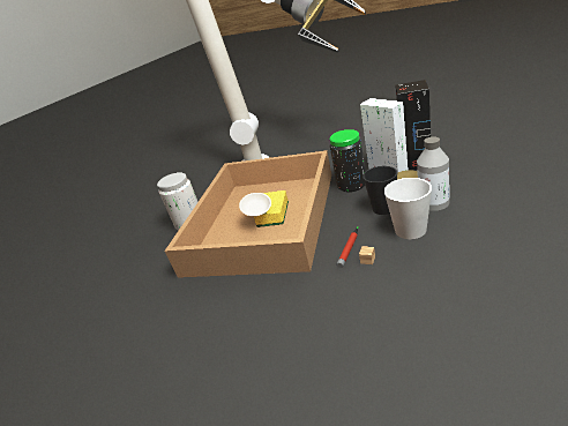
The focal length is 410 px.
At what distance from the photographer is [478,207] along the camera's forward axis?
2.832 feet

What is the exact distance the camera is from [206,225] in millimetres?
1021

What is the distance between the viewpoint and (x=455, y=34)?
2132 mm

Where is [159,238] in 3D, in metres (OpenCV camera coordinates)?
(-0.319, 0.066, 1.064)

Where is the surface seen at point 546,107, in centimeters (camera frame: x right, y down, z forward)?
(76.3, -30.5, 118.1)

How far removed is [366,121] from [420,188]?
0.273 metres

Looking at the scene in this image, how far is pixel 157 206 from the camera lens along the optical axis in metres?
1.228

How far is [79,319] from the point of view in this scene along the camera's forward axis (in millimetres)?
861

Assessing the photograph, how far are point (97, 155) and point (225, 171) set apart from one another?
89.7 cm

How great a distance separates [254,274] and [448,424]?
0.458 m

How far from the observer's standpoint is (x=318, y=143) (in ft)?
4.408

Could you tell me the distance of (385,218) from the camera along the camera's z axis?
2.975 ft

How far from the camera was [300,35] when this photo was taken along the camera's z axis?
1.062 m

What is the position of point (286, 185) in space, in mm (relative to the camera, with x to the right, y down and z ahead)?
(8, -77, 1143)

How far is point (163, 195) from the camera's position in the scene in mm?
1010

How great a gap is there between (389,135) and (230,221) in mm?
447
